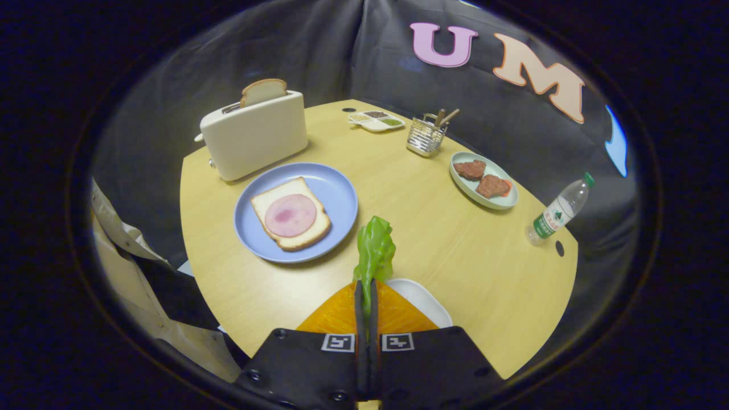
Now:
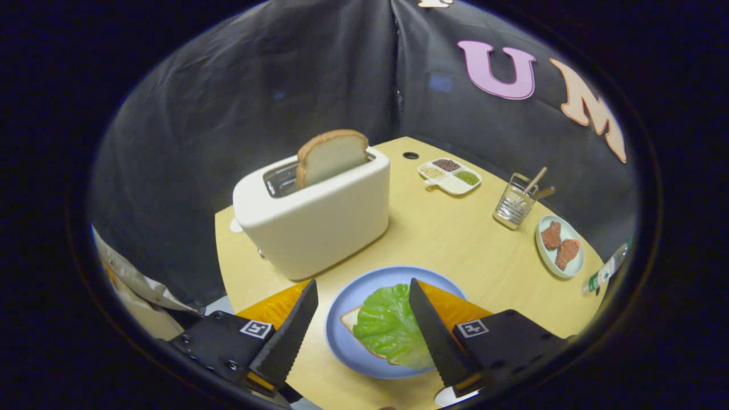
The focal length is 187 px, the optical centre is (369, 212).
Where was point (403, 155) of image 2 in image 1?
[342, 109]
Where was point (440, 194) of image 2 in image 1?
[361, 131]
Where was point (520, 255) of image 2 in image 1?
[429, 176]
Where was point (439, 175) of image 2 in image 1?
[364, 119]
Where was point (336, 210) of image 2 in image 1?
[260, 122]
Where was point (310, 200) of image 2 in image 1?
[244, 112]
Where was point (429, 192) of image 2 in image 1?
[352, 130]
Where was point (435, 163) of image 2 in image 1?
[366, 113]
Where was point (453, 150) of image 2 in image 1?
[393, 109]
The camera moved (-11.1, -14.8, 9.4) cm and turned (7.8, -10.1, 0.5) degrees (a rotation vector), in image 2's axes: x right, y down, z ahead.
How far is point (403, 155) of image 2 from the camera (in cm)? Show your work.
Match in image 1: (342, 109)
Lens distortion: too large to triangulate
Depth ≈ 62.0 cm
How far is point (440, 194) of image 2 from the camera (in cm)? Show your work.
Match in image 1: (361, 131)
Lens distortion: too large to triangulate
Depth ≈ 44.5 cm
